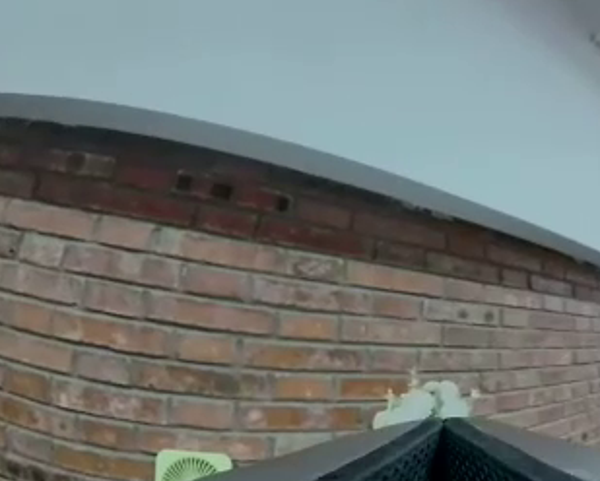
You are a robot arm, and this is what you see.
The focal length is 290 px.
depth from camera for the spot at pixel (249, 384)
Use mm. 529 millimeters
depth from camera for the spot at pixel (185, 456)
Use mm. 465 millimeters
Estimate the distance from the camera to the spot at pixel (397, 125). Use mm. 536 millimeters
What's the distance from my viewpoint to the spot at pixel (303, 138) in mm? 504 millimeters
I'm wondering how far the spot at pixel (443, 460) is from the spot at pixel (397, 125). Use mm. 563 millimeters
Which one is closer up, the spot at pixel (443, 460) or the spot at pixel (490, 396)? the spot at pixel (443, 460)
What is the depth value of the spot at pixel (214, 123) in mm? 495 millimeters
